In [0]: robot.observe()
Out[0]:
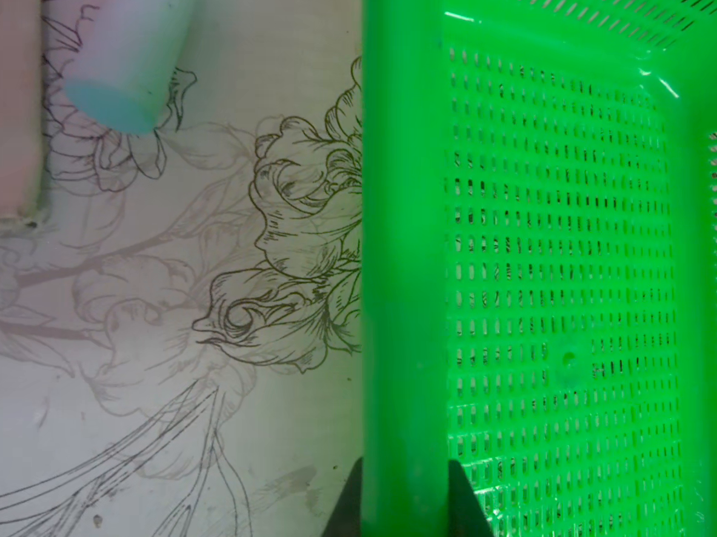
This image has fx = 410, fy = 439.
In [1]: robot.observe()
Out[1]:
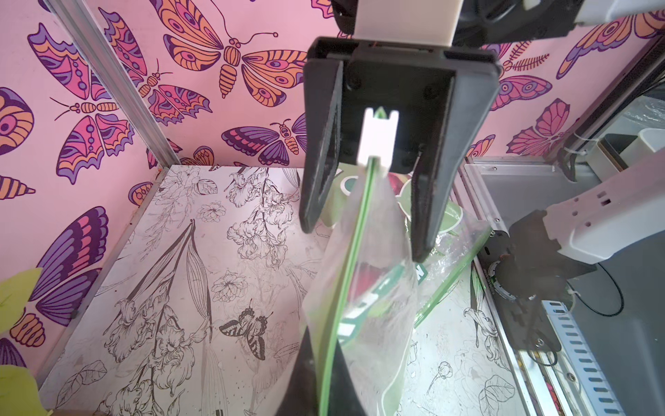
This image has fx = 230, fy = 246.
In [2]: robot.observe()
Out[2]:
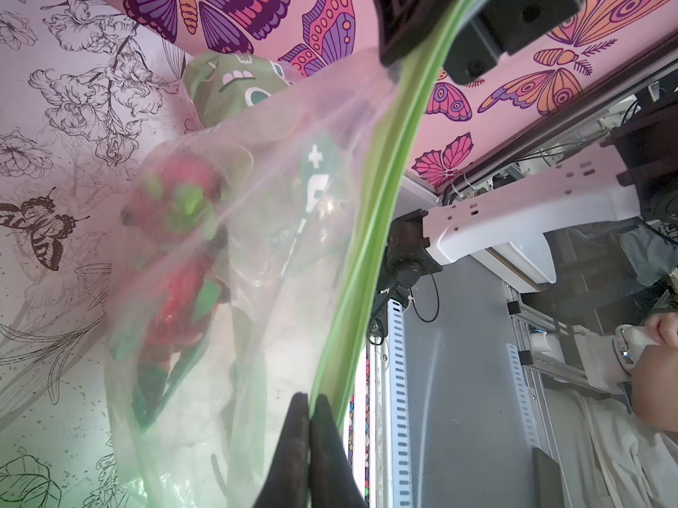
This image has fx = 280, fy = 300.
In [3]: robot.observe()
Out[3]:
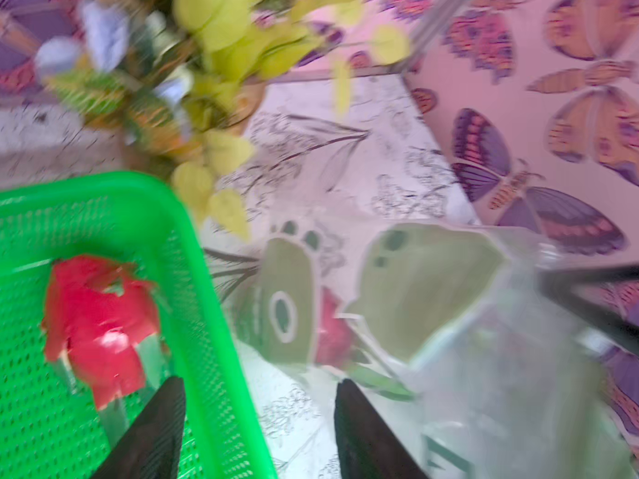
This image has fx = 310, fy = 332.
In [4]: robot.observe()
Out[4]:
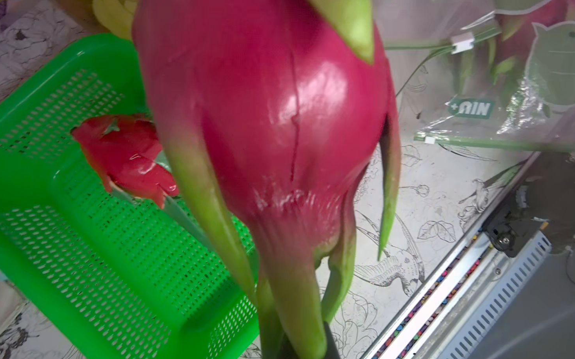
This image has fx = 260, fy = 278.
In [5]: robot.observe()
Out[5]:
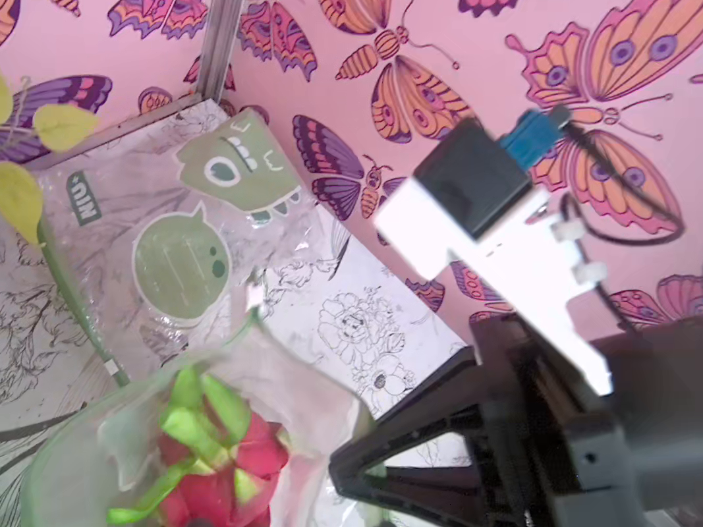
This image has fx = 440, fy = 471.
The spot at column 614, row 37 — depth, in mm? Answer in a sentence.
The scene depth at the spot at column 614, row 37 is 497 mm.

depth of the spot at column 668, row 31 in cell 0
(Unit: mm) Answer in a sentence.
Seen from the camera, the spot at column 668, row 31 in cell 0 lies at a depth of 179 mm.

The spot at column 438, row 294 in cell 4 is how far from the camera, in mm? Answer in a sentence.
The picture puts the spot at column 438, row 294 in cell 4 at a depth of 412 mm.

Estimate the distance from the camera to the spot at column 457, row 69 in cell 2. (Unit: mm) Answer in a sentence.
The distance between the camera and the spot at column 457, row 69 in cell 2 comes out to 145 mm.

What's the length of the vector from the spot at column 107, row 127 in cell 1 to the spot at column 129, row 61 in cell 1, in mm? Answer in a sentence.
In the real scene, the spot at column 107, row 127 in cell 1 and the spot at column 129, row 61 in cell 1 are separated by 134 mm, point to point.

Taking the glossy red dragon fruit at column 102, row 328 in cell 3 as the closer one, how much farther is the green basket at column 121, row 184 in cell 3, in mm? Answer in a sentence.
The range offset of the green basket at column 121, row 184 in cell 3 beyond the glossy red dragon fruit at column 102, row 328 in cell 3 is 40 mm.

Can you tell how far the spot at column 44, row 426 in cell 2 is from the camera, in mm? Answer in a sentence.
In camera coordinates, the spot at column 44, row 426 in cell 2 has a depth of 231 mm.

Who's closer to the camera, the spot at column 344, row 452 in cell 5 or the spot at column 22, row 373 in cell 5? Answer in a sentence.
Out of the spot at column 344, row 452 in cell 5 and the spot at column 22, row 373 in cell 5, closest to the camera is the spot at column 344, row 452 in cell 5.

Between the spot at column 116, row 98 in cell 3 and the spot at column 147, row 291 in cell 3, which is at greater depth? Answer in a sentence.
Checking the spot at column 116, row 98 in cell 3 against the spot at column 147, row 291 in cell 3, the farther from the camera turns out to be the spot at column 147, row 291 in cell 3.

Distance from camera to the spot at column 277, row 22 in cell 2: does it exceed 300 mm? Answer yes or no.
yes

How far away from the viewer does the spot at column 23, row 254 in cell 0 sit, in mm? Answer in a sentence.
The spot at column 23, row 254 in cell 0 sits 156 mm from the camera.

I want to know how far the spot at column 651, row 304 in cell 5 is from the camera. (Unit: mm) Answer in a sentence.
Along the camera's viewing axis, the spot at column 651, row 304 in cell 5 is 599 mm out.

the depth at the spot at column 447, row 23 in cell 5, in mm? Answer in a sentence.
The estimated depth of the spot at column 447, row 23 in cell 5 from the camera is 568 mm.

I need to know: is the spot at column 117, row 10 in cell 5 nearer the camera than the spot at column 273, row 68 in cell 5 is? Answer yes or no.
yes

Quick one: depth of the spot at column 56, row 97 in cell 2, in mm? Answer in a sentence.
The camera is separated from the spot at column 56, row 97 in cell 2 by 321 mm.

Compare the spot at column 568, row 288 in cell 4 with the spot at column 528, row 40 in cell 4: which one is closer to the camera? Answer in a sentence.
Between the spot at column 528, row 40 in cell 4 and the spot at column 568, row 288 in cell 4, the nearer to the camera turns out to be the spot at column 528, row 40 in cell 4.

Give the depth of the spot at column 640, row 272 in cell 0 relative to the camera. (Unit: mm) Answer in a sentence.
The spot at column 640, row 272 in cell 0 appears at a camera distance of 200 mm.

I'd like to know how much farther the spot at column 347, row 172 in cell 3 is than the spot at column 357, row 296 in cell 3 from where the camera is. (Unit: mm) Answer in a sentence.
The spot at column 347, row 172 in cell 3 sits deeper in the scene than the spot at column 357, row 296 in cell 3, by 306 mm.

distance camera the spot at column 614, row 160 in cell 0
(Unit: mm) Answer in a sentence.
The spot at column 614, row 160 in cell 0 lies at roughly 199 mm from the camera.

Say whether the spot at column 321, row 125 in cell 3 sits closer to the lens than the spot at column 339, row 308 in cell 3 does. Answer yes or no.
no

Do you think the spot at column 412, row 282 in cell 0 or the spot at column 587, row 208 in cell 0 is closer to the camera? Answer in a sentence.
Looking at the spot at column 412, row 282 in cell 0 and the spot at column 587, row 208 in cell 0, what sits nearer the lens is the spot at column 412, row 282 in cell 0.

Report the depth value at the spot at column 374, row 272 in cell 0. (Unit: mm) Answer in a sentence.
From where the picture was taken, the spot at column 374, row 272 in cell 0 is about 71 mm away.

